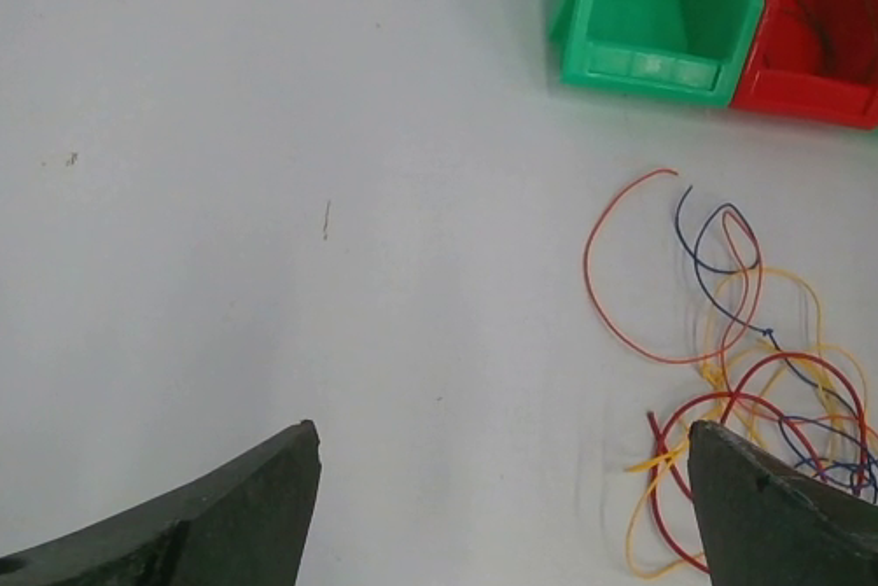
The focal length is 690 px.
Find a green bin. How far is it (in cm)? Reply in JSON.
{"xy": [656, 13], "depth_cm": 50.4}
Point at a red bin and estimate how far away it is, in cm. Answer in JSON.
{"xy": [836, 42], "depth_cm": 52.3}
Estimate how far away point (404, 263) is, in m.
0.40
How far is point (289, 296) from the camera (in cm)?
38.1
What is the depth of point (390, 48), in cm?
44.2
